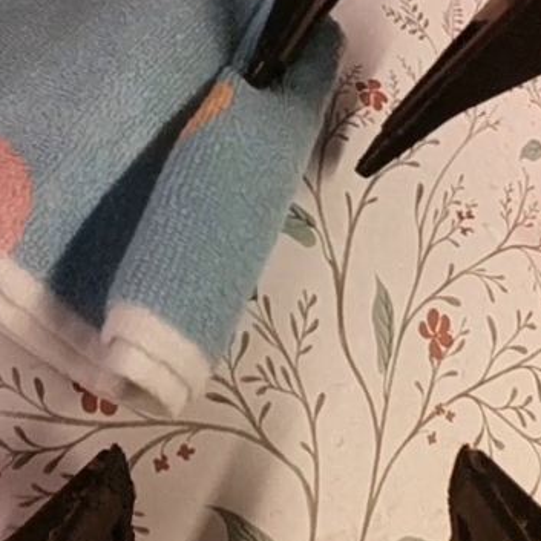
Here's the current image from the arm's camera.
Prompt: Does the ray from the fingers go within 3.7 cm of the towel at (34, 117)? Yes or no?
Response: No.

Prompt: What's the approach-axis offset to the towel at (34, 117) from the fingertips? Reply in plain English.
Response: Moving straight along its axis, the tool tip reaches the level of the towel at (34, 117) after 4.7 cm.

